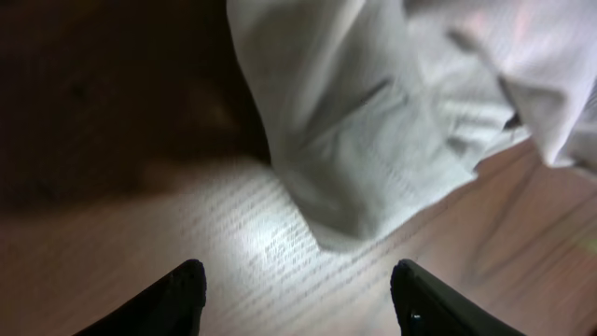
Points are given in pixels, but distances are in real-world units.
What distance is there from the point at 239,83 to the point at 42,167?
0.258ft

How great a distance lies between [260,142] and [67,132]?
0.07 meters

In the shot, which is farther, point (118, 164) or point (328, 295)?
point (328, 295)

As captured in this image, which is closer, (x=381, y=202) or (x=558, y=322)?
(x=381, y=202)

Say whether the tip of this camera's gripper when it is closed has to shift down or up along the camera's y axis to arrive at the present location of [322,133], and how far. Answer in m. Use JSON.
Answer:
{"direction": "up", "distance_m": 0.044}

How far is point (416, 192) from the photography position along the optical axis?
3.75 inches

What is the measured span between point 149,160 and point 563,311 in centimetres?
30.9

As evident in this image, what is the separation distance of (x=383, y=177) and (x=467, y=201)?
0.11 metres

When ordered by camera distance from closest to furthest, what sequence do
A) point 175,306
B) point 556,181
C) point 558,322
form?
point 175,306 < point 556,181 < point 558,322

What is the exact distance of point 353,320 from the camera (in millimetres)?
172

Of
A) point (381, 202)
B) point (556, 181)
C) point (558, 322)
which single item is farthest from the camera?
point (558, 322)

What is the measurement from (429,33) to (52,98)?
0.14 meters

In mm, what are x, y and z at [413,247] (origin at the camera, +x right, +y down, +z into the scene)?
(65, 45, 172)

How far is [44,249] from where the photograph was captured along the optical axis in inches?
4.57

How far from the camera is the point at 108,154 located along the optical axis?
0.378ft

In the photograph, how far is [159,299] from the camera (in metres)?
0.07

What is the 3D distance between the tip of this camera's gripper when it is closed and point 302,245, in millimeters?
55

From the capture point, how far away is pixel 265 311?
153mm

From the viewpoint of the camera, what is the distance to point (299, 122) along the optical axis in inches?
3.66

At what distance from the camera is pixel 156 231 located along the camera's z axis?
127 millimetres

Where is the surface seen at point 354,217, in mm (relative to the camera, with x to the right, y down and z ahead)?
(18, 16, 100)

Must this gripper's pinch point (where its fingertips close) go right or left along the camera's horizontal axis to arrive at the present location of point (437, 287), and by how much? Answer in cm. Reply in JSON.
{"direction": "right", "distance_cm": 3.4}

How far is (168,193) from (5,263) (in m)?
0.06

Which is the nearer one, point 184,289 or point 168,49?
point 184,289

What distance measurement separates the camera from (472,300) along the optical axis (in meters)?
0.20

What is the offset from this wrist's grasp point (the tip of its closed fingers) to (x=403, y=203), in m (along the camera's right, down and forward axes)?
(0.034, -0.023, 0.001)

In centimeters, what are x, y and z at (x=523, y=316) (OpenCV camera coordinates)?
(16.4, 10.9, 22.0)
